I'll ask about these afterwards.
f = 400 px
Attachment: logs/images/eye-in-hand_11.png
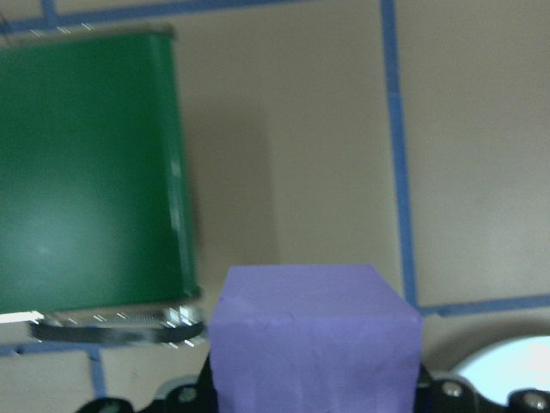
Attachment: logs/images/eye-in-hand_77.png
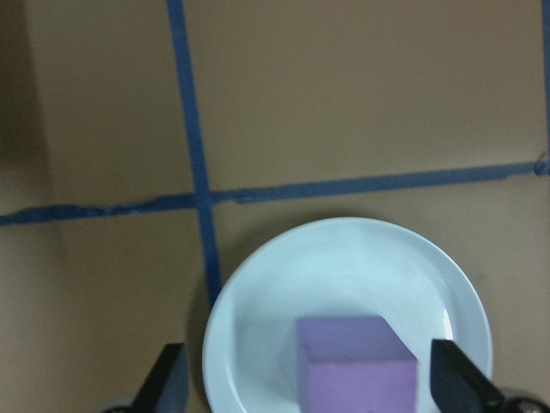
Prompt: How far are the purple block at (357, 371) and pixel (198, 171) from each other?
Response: roughly 6.2 inches

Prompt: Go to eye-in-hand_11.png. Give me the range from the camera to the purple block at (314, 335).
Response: Somewhere near 4.5 inches.

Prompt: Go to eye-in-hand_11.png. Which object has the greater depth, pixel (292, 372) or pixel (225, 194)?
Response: The more distant is pixel (225, 194).

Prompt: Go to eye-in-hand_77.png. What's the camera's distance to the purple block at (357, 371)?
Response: About 8.4 inches from the camera.

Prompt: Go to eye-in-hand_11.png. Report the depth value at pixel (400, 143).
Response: 11.4 inches or so.

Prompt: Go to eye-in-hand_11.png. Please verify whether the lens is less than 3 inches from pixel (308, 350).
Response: No

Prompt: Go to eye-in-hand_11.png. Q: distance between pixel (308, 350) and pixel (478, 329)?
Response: Approximately 9.7 inches.

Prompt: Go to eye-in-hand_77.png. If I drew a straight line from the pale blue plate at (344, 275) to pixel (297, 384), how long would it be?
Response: I get 3.2 inches.

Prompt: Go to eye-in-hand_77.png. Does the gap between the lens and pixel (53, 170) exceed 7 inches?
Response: Yes

